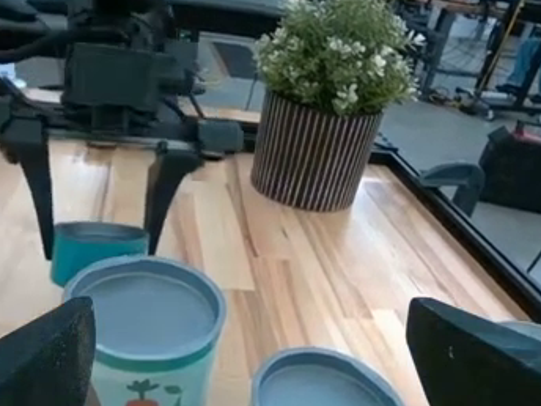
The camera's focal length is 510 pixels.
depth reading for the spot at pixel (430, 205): 654 millimetres
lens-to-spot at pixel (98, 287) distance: 199 millimetres
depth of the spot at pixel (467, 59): 4634 millimetres
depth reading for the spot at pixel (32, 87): 788 millimetres
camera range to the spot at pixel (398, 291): 478 millimetres
